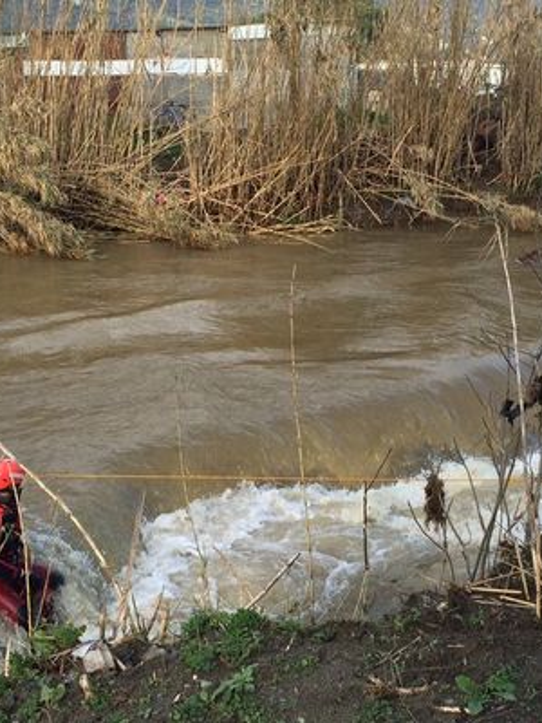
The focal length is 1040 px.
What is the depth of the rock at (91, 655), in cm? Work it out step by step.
Opposite edges: (74, 658), (110, 648)
True size ≈ 10.9 cm
Size in the image = √((110 - 74)² + (658 - 648)²) = 37 px
Depth = focal length · true size / size in the image = 1040 · 10.9 / 37 = 306.4 cm
